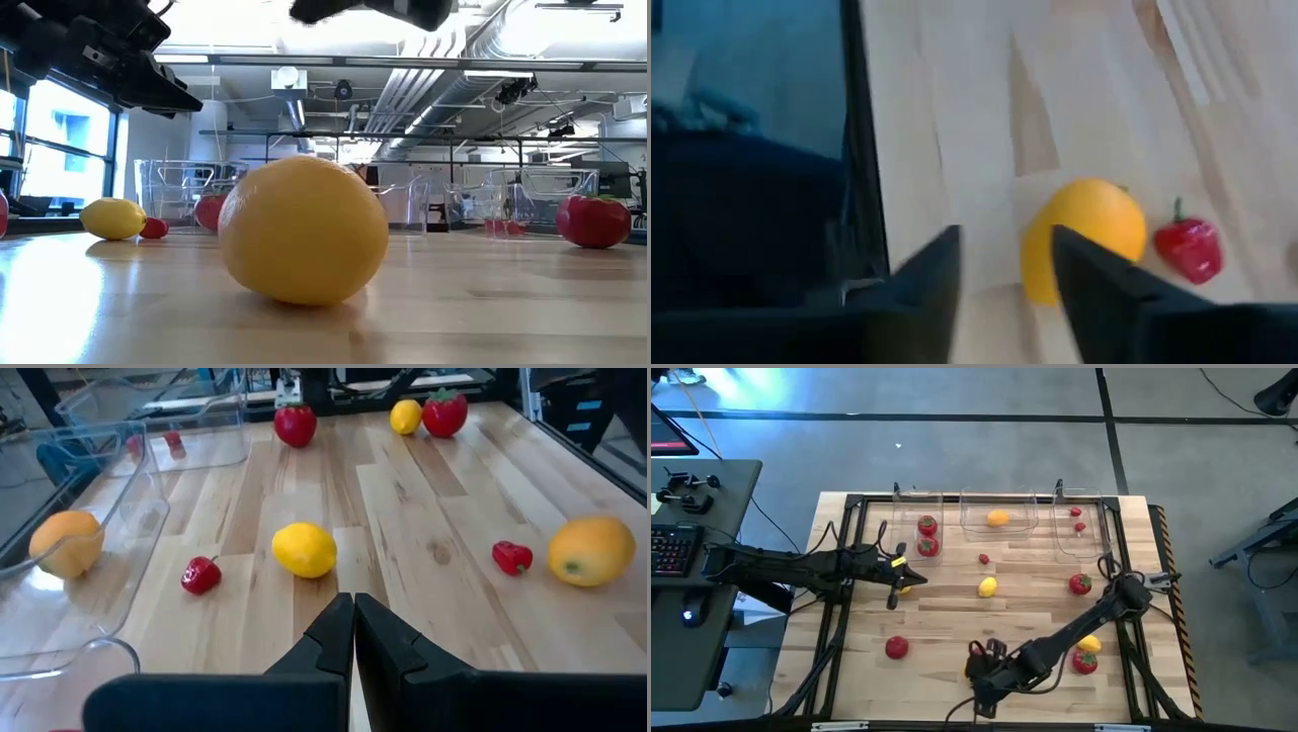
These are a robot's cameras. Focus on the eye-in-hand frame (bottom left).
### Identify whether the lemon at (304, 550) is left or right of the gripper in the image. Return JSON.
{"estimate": "left"}

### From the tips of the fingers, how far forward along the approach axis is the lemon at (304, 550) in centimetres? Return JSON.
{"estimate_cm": 18.7}

